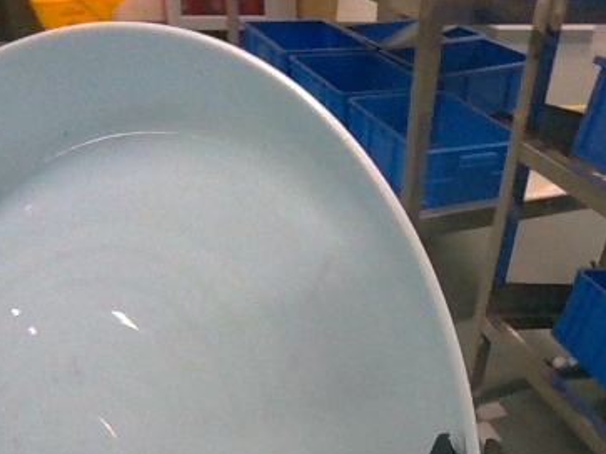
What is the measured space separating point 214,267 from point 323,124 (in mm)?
41

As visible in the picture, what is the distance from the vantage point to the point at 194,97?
134mm

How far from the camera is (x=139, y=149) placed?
149 millimetres

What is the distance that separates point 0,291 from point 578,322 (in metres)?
1.352

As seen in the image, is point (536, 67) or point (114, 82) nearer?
point (114, 82)

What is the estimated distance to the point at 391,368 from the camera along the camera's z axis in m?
0.098

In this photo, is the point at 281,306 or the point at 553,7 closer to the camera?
the point at 281,306

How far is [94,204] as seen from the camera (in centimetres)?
15.2

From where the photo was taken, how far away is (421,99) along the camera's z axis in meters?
1.481

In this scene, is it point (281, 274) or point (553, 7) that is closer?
point (281, 274)

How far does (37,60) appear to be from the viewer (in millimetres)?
144

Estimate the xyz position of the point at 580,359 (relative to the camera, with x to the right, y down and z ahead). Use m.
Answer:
(0.581, 0.278, 1.325)

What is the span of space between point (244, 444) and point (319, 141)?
0.181 ft

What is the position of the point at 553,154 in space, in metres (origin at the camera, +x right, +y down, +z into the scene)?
(0.468, -0.138, 1.225)

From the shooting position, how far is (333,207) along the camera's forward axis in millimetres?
117

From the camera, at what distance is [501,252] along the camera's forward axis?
1.402m

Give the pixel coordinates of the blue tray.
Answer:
[436, 156]

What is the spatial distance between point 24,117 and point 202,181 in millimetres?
43
